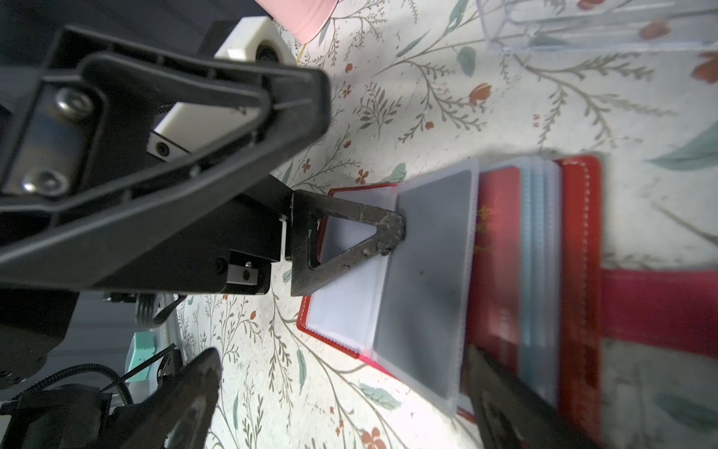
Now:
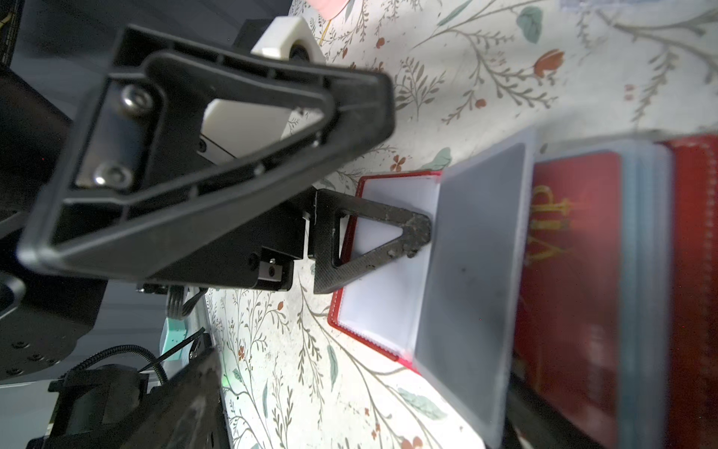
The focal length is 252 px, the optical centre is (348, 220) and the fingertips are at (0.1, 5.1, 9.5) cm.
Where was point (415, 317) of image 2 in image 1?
[374, 316]
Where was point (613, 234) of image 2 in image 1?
[514, 233]
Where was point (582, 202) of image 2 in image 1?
[494, 208]
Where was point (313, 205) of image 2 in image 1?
[289, 207]
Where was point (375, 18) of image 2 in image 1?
[345, 45]
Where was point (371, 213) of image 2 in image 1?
[346, 213]
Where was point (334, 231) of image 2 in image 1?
[310, 232]
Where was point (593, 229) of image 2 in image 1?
[500, 229]
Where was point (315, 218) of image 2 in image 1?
[292, 219]
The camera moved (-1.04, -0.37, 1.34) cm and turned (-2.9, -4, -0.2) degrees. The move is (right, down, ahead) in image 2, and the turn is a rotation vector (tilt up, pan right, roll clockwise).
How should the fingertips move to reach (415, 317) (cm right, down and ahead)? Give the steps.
In image 1: (374, 316)
Lens distortion: small
Corrected for the turn = (374, 316) rotated by (2.9, 4, 0.2) degrees = (391, 303)
Shift in x = 391 − 415 = -24 px
Pixels from centre = 391 − 348 = 43 px
Depth = (focal length × move right − pixels from centre × move ahead) / shift = (252 × (-1.04) − 43 × 1.34) / (-24) = (-262.08 − 57.62) / (-24) = -319.7 / (-24) = 13.3 cm
Right of the camera ≈ 3.6 cm
Down from the camera ≈ 4.8 cm
Offset = (right, down, depth) − fingertips = (3.6, 4.8, 13.3) − (0.1, 5.1, 9.5) = (3.5, -0.3, 3.8) cm
Between the fingers? no
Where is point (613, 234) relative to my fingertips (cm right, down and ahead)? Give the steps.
In image 1: (514, 233)
Lens distortion: small
Corrected for the turn = (514, 233) rotated by (2.9, 4, 0.2) degrees = (540, 221)
Shift in x = 540 − 613 = -73 px
Pixels from centre = 540 − 348 = 192 px
Depth = (focal length × move right − pixels from centre × move ahead) / shift = (252 × (-1.04) − 192 × 1.34) / (-73) = (-262.08 − 257.28) / (-73) = -519.36 / (-73) = 7.1 cm
Right of the camera = (x − centre x) × depth / focal length = (613 − 348) × 7.1 / 252 = 7.5 cm
Down from the camera = (y − centre y) × depth / focal length = (234 − 220) × 7.1 / 252 = 0.4 cm
Offset = (right, down, depth) − fingertips = (7.5, 0.4, 7.1) − (0.1, 5.1, 9.5) = (7.4, -4.7, -2.4) cm
Between the fingers? no
